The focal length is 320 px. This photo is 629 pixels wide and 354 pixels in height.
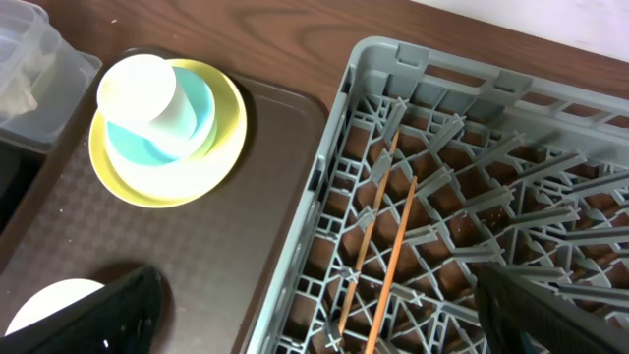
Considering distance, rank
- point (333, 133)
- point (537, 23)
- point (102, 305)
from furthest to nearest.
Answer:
point (537, 23) > point (333, 133) > point (102, 305)

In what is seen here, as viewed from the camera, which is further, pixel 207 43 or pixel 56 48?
pixel 207 43

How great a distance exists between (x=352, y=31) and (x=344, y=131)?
0.156 metres

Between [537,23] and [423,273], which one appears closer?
[423,273]

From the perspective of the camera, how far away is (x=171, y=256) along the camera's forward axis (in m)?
0.351

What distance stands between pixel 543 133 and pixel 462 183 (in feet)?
0.321

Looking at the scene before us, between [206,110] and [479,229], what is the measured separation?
31.6 centimetres

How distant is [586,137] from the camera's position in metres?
0.320

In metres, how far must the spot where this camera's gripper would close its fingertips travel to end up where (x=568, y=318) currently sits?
0.061

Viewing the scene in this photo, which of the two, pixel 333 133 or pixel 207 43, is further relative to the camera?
pixel 207 43

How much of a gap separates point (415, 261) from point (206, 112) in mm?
270

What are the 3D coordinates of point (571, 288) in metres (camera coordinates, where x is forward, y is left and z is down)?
(0.308, -0.254, 0.110)

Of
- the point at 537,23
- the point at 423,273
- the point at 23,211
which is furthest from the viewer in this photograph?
the point at 537,23

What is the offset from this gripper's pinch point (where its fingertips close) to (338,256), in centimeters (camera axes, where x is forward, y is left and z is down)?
(23.8, -2.8, 4.9)

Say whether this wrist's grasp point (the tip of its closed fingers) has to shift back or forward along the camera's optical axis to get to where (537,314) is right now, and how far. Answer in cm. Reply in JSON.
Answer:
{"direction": "back", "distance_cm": 2.5}

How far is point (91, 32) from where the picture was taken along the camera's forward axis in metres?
0.437

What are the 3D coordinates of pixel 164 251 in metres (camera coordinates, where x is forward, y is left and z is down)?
(0.352, 0.163, 0.084)

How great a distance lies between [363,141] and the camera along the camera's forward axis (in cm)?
37.3

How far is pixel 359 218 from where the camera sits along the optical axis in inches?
13.52

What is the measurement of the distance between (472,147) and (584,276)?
0.167 metres

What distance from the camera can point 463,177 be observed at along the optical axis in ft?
1.168

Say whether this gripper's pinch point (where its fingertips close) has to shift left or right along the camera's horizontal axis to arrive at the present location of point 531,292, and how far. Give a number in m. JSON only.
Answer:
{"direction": "right", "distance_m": 0.051}

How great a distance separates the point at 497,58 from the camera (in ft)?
1.330

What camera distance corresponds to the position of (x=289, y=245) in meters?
0.255

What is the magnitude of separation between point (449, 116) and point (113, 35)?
45.5 centimetres

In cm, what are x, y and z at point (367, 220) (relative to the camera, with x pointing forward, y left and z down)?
(33.6, -5.9, 4.8)

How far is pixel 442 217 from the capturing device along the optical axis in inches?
13.60
